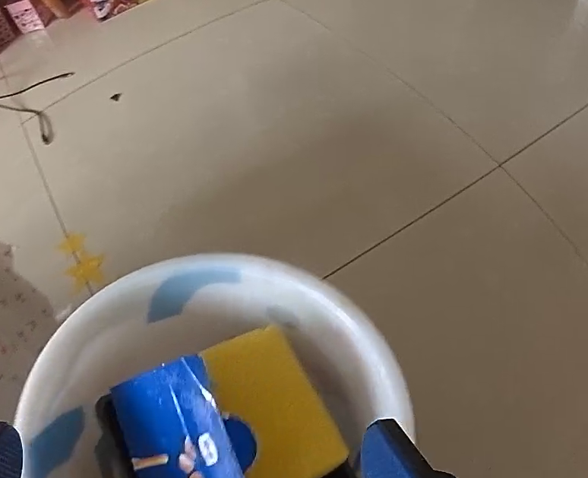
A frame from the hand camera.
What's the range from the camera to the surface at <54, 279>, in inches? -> 23.1 inches
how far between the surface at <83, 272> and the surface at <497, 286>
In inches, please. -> 21.6 inches
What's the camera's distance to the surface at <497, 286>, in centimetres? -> 55.9 centimetres
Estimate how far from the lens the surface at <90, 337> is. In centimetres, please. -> 22.5 centimetres
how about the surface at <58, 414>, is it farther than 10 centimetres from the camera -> yep
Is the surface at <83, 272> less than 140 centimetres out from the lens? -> yep
